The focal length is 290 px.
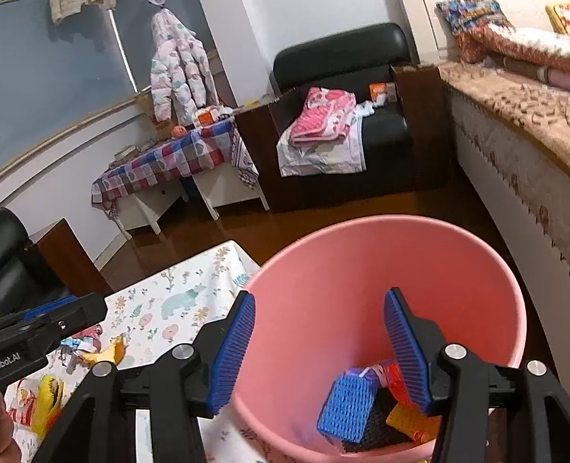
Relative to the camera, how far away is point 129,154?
1884mm

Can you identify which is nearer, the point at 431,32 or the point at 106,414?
the point at 106,414

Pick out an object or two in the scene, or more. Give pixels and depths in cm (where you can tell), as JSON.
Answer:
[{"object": "blue mesh-textured packet", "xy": [349, 405]}, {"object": "red-orange crumpled wrapper", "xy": [394, 382]}, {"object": "round pink plastic bin", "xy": [379, 278], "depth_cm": 29.6}]

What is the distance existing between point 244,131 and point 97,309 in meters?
1.224

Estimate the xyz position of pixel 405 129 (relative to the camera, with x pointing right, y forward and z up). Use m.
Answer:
(0.475, 1.041, 0.408)

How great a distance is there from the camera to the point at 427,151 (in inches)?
42.09

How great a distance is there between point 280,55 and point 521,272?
1.682 meters

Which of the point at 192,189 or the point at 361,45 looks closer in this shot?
the point at 361,45

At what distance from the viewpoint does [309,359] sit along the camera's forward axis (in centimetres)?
30.8

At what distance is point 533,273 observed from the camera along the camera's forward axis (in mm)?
474

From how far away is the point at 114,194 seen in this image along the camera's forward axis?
1.759 metres

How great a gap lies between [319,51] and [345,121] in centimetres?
65.2

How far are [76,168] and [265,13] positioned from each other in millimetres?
1656

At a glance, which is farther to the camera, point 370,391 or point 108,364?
point 370,391

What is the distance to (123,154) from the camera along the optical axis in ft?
6.249

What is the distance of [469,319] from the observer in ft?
0.710

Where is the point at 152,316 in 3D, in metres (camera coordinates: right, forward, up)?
(-0.170, 0.334, -0.107)

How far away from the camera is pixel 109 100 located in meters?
1.879
